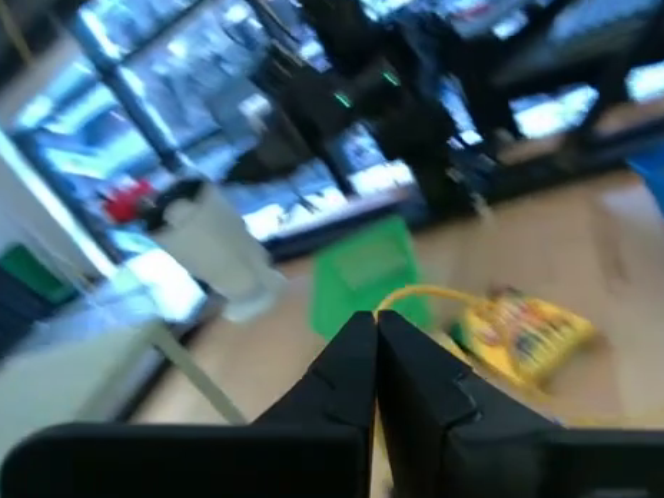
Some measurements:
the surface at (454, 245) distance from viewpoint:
540 millimeters
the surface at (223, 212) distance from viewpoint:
587 millimeters
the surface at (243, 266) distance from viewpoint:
613 millimeters
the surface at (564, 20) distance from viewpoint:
780 millimeters
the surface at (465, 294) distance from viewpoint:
451 millimeters
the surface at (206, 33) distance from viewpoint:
3082 millimeters
